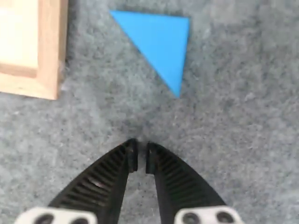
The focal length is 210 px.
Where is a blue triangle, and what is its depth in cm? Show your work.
Pixel: (161, 40)
Edges: (143, 54), (188, 18)
Apparent size = √((188 - 143)² + (54 - 18)²) = 58 px
True size ≈ 2.4 cm
Distance = focal length · true size / apparent size = 210 · 2.4 / 58 = 8.7 cm
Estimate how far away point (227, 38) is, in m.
0.099
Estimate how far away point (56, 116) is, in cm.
11.1
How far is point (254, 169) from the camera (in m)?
0.124
